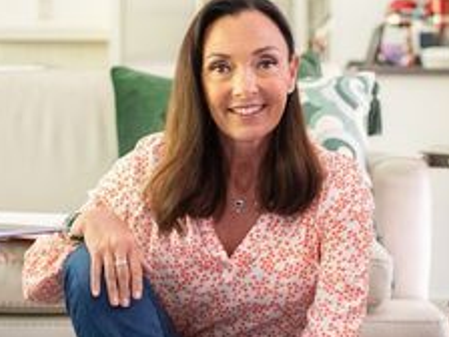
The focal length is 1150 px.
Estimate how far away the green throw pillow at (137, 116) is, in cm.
259.8
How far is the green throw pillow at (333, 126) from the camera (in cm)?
252.5
